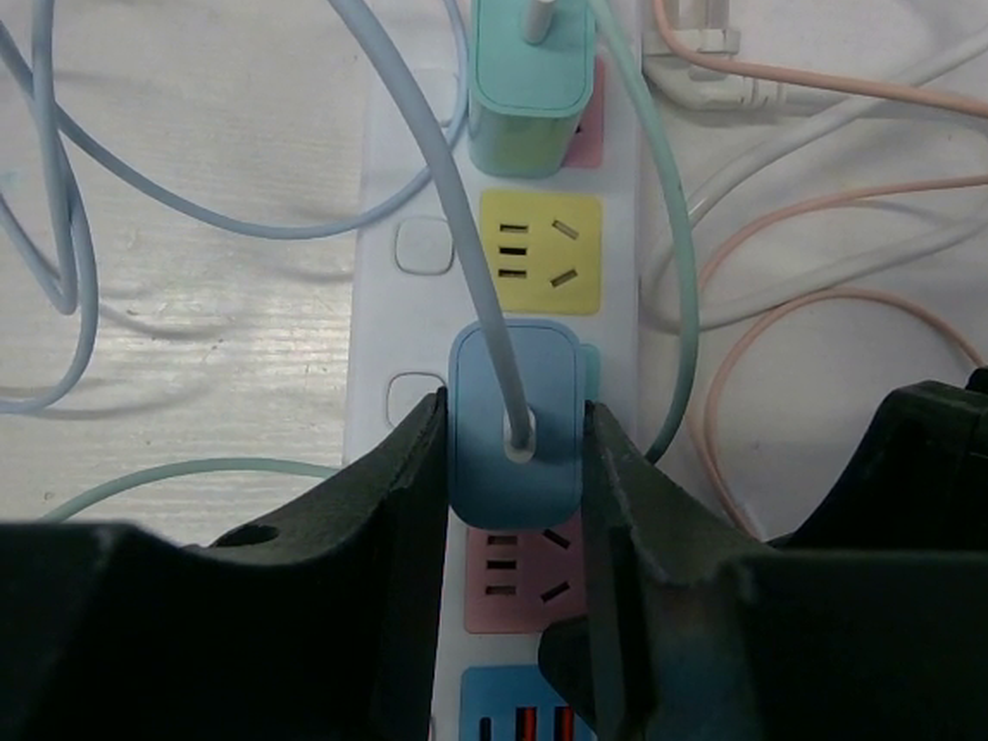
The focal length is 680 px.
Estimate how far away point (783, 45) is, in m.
0.23
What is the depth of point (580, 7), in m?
0.15
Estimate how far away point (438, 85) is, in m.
0.19
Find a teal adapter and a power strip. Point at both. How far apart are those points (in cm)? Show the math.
Teal adapter: pixel (530, 88), depth ≈ 14.6 cm
Power strip: pixel (411, 304), depth ≈ 18.1 cm
Gap across the image ≈ 5.6 cm
Depth gap = 18.1 − 14.6 = 3.5 cm
Total distance = √(gap across the image² + depth gap²) = √(5.6² + 3.5²) = 6.6 cm
